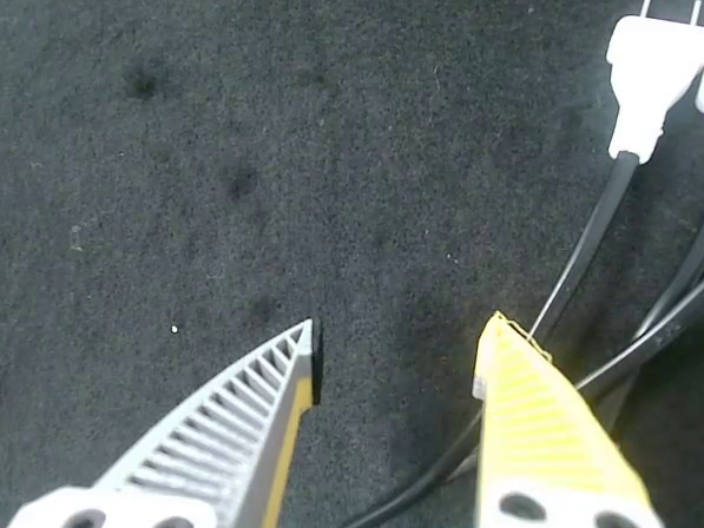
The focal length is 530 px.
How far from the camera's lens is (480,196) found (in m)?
0.155

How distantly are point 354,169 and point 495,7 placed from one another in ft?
0.218

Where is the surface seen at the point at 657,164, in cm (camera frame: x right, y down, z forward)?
(8.1, -2.6, 14.3)

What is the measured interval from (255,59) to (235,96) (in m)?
0.015

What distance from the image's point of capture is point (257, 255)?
0.558 ft

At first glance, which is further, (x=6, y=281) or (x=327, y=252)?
(x=6, y=281)

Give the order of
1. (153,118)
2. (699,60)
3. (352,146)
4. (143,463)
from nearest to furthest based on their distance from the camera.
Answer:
1. (143,463)
2. (699,60)
3. (352,146)
4. (153,118)

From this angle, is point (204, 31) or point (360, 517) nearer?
point (360, 517)

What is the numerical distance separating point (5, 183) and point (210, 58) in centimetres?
9.6

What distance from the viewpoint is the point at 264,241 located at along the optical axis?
170mm

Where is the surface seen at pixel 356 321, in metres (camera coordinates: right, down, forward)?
(0.001, 0.017, 0.156)

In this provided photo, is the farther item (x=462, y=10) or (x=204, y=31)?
(x=204, y=31)

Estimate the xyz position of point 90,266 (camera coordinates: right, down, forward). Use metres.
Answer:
(-0.092, 0.001, 0.188)

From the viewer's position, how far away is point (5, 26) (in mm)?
231

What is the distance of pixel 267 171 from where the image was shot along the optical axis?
0.577ft

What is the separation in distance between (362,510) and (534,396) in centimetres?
6.8

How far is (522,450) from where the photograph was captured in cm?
8.9

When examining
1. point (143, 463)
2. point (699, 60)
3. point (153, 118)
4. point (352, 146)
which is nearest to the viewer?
point (143, 463)

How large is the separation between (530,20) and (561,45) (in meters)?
0.013

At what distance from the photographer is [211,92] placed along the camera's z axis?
19.0cm

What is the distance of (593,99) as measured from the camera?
152 millimetres

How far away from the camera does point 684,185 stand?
140 millimetres

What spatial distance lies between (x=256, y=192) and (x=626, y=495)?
133 millimetres
